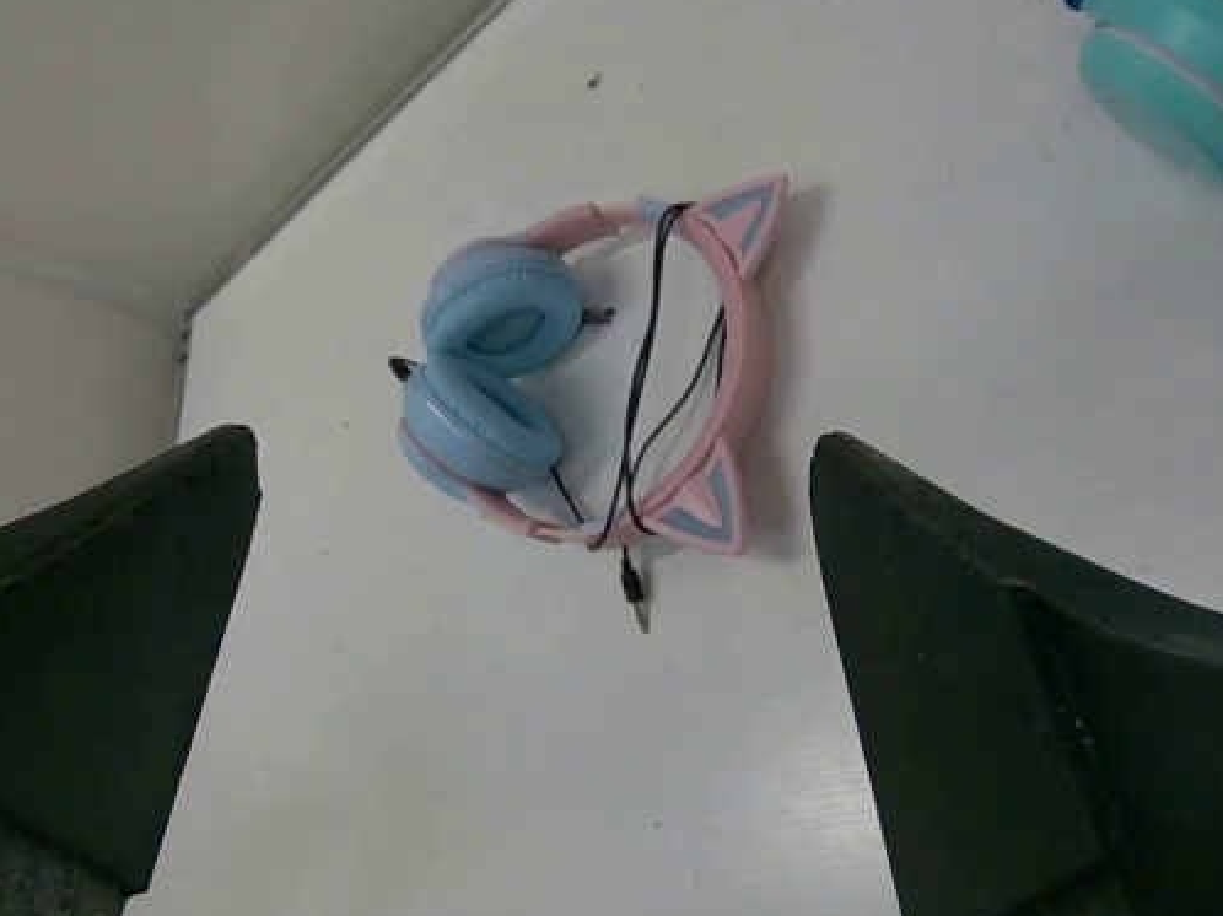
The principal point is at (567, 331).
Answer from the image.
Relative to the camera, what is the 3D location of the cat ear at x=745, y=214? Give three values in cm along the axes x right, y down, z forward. [8.2, -5.4, 44.3]
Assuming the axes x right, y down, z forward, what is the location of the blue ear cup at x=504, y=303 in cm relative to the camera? [-3.2, -1.5, 50.0]
